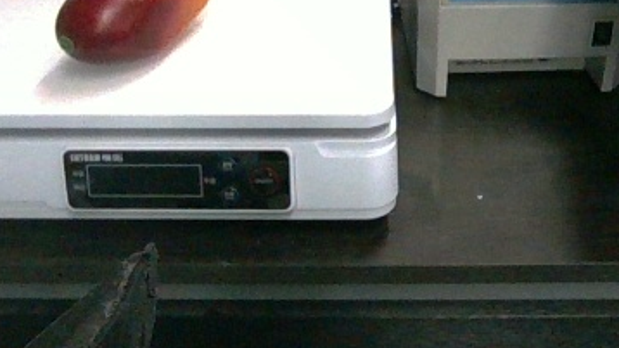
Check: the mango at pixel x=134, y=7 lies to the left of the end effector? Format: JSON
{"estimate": true}
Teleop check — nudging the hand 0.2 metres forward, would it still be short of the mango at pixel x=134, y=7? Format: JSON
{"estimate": true}
